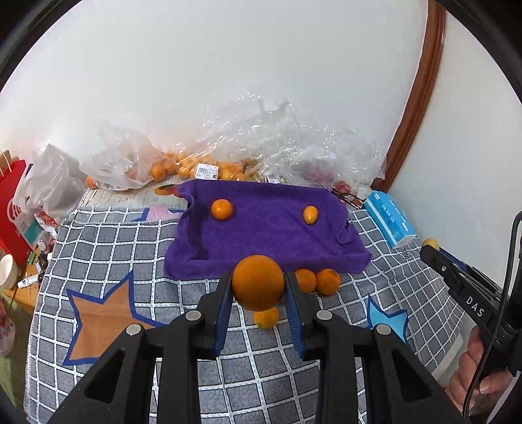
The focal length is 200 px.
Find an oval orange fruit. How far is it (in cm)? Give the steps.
Pixel: (258, 279)
Endpoints: (258, 255), (258, 311)
Size in the image = 311 − 255 = 56 px
Real size ≈ 3.1 cm
Depth = focal length × real size ÷ size in the image = 200 × 3.1 ÷ 56 = 11.1 cm
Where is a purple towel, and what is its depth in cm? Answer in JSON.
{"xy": [265, 224], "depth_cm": 39.3}
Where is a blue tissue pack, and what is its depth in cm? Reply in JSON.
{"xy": [390, 219], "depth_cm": 42.3}
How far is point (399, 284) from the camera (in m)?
0.342
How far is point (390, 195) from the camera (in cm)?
66.6
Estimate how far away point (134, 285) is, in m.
0.246
